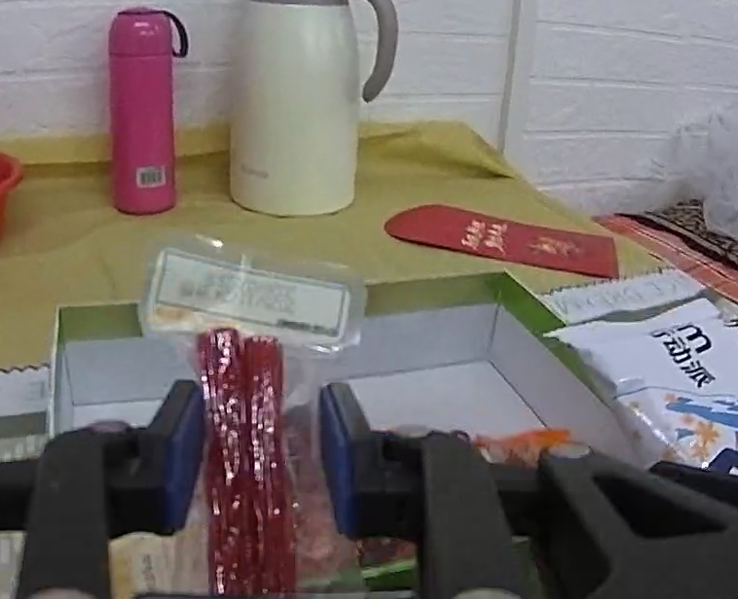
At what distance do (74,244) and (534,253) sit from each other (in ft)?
1.38

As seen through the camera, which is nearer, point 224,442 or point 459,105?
point 224,442

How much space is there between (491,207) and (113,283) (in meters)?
0.42

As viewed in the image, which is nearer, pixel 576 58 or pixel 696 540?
pixel 696 540

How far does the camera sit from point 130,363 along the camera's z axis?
1.320 ft

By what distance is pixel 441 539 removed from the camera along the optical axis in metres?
0.08

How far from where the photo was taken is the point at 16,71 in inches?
25.36

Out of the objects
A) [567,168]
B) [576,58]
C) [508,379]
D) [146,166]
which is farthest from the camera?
[567,168]

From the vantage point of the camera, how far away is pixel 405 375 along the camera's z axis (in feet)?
1.55

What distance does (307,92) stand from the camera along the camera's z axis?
0.67 meters

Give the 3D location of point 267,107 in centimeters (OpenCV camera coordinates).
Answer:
(-9.7, -18.5, 67.9)

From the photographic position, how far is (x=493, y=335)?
487 mm

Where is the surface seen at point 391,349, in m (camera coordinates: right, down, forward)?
(0.015, 0.032, 0.462)

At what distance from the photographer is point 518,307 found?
1.496 ft

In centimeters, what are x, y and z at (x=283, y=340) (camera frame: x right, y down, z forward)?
(-2.0, 1.0, 17.0)

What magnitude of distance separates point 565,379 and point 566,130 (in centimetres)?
65.1

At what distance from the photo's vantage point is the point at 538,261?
2.163 ft

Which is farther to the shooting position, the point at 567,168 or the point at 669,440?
the point at 567,168

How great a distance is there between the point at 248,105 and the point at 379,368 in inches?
13.62

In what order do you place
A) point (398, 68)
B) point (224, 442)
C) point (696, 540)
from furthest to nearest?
1. point (398, 68)
2. point (224, 442)
3. point (696, 540)

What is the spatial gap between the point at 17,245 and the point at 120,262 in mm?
103

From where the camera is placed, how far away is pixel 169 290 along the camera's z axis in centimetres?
17.3

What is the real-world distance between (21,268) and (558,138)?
28.62 inches
